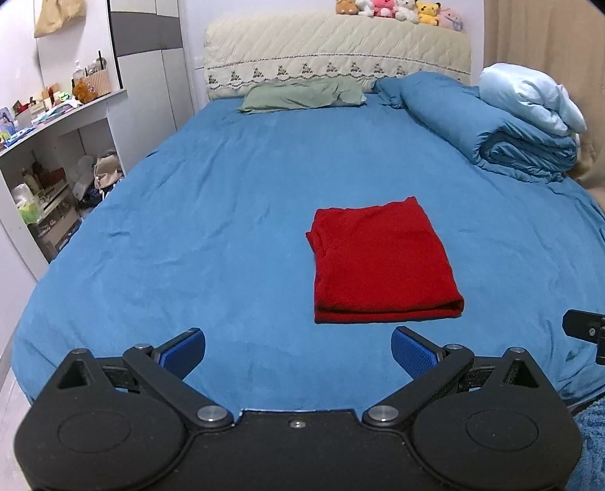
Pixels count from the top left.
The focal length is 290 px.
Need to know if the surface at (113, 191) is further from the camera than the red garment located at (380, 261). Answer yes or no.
yes
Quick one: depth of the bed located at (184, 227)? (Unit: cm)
57.0
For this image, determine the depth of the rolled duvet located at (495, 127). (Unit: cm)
65.1
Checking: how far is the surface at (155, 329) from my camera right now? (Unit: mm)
367
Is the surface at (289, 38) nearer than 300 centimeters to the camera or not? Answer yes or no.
yes
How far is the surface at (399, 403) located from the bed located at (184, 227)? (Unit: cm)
58.1
